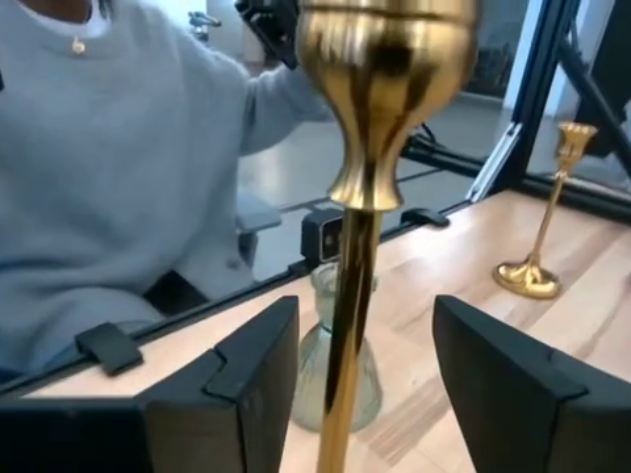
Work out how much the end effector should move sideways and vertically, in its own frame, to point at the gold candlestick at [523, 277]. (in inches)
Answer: Right by 7.6 inches, down by 5.2 inches
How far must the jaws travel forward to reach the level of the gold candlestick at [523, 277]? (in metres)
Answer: 0.292 metres
